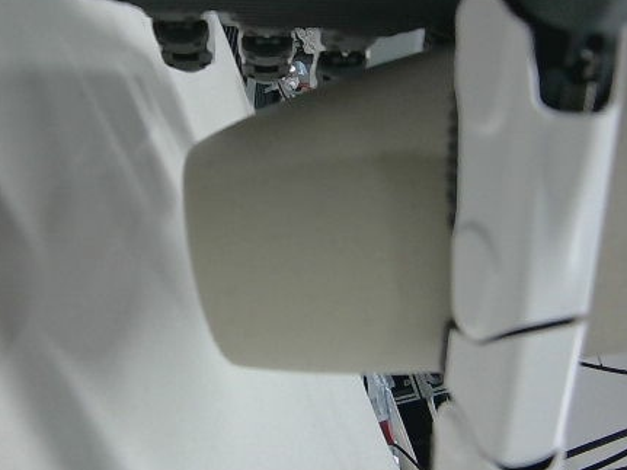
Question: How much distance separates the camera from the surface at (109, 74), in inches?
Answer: 9.3

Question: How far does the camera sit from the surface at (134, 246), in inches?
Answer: 8.6

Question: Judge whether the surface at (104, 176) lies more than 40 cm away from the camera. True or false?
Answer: False.

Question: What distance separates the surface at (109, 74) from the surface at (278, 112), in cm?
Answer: 14.3

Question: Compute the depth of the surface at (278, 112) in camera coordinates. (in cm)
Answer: 11.4

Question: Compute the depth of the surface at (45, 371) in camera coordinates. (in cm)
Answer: 15.3

